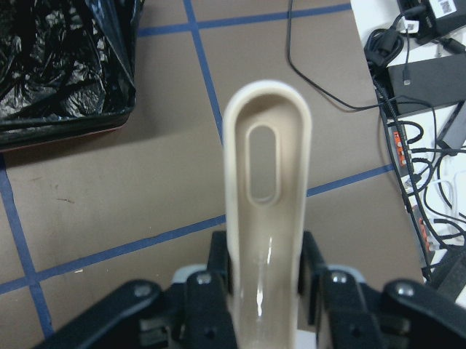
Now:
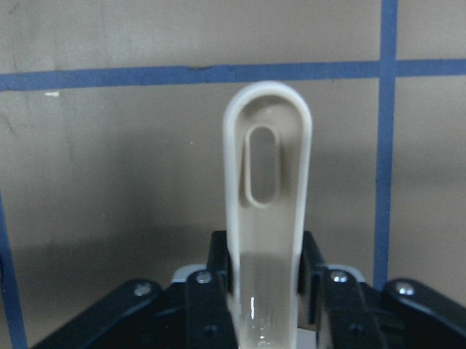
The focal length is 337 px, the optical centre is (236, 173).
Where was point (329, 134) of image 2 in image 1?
hidden
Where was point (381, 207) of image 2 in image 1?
hidden
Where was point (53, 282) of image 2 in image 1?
out of view
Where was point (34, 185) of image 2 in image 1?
hidden
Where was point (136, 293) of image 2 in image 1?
on the gripper
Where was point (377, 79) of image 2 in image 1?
hidden
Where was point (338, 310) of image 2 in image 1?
on the gripper
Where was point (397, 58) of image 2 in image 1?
hidden
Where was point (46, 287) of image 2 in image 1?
out of view
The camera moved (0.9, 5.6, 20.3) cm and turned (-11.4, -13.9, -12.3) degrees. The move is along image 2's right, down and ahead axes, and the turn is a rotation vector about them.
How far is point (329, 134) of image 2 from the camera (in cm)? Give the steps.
Same point in image 1: hidden, so can't triangulate
Estimated depth ≈ 20.4 cm
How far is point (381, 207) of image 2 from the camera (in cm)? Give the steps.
Same point in image 1: hidden, so can't triangulate
Estimated depth ≈ 21.3 cm
